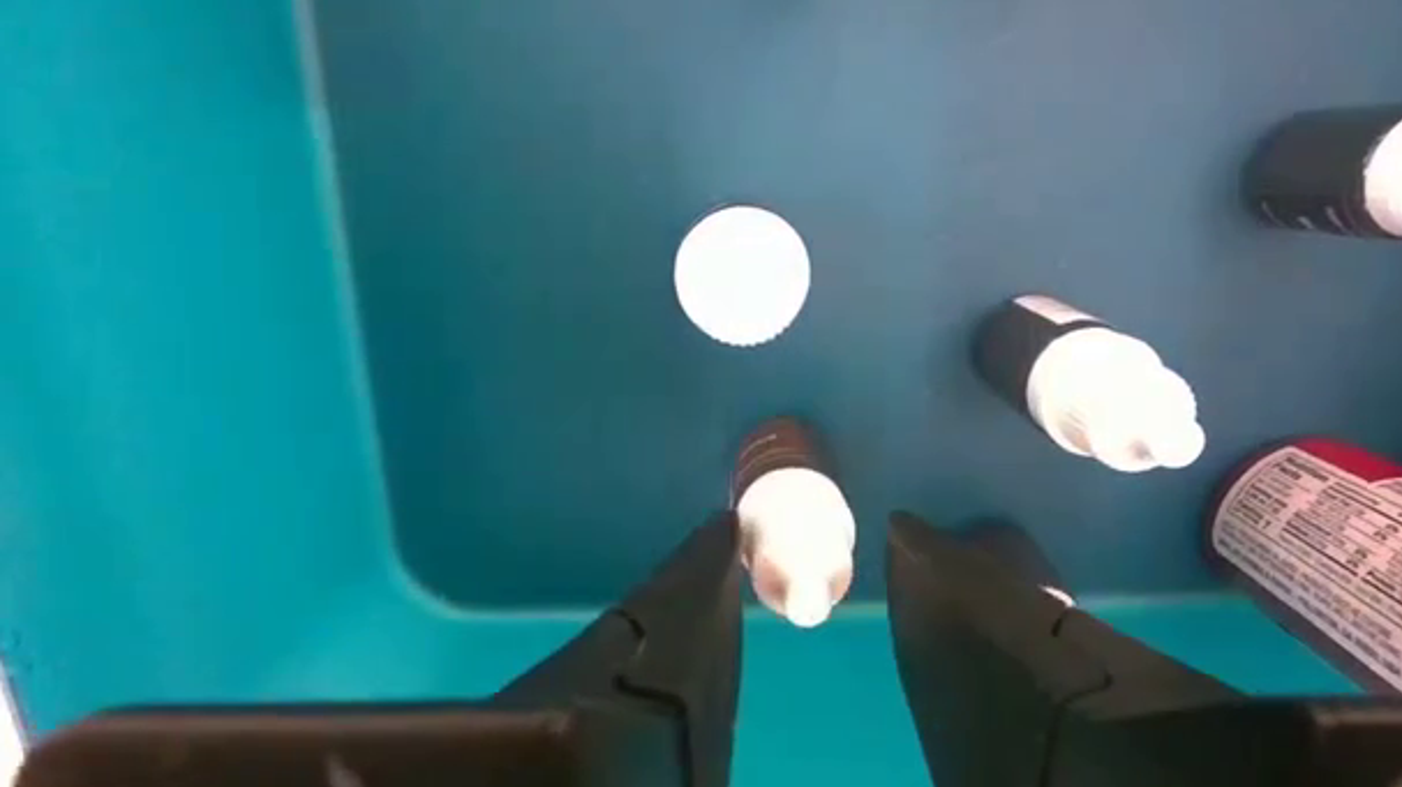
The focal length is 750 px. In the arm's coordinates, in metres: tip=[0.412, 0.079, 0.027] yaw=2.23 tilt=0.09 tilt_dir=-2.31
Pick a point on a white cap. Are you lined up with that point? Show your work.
White cap: pixel (786, 520)
Going straight down, the gripper lands at: (814, 537)
Error right in the picture ≈ -0.005 m
Error up in the picture ≈ 0.004 m
Picture right, in the arm's axes = (cos(yaw), sin(yaw)) = (cos(2.23), sin(2.23)) = (-0.612, 0.790)
Picture up, in the arm's axes = (-sin(yaw), cos(yaw)) = (-0.790, -0.612)
Move = error right * picture right + error up * picture up = -0.005 * (-0.612, 0.790) + 0.004 * (-0.790, -0.612) = (0.000, -0.006) m
New position = tip + move = (0.412, 0.079) + (0.000, -0.006) = (0.412, 0.073) m
Distance to move = sqrt(0.000^2 + (-0.006)^2) = 0.006 m
Lined up (within 0.02 m)? 0.006 < 0.02, so yes
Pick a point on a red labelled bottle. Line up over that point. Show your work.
Red labelled bottle: pixel (1352, 545)
Going straight down, the gripper lands at: (814, 537)
Error right in the picture ≈ 0.085 m
Error up in the picture ≈ -0.004 m
Picture right, in the arm's axes = (cos(yaw), sin(yaw)) = (cos(2.23), sin(2.23)) = (-0.612, 0.790)
Picture up, in the arm's axes = (-sin(yaw), cos(yaw)) = (-0.790, -0.612)
Move = error right * picture right + error up * picture up = 0.085 * (-0.612, 0.790) + (-0.004) * (-0.790, -0.612) = (-0.049, 0.070) m
New position = tip + move = (0.412, 0.079) + (-0.049, 0.070) = (0.363, 0.149) m
Distance to move = sqrt((-0.049)^2 + 0.070^2) = 0.085 m
Already lined up (within 0.02 m)? 0.085 >= 0.02, so no
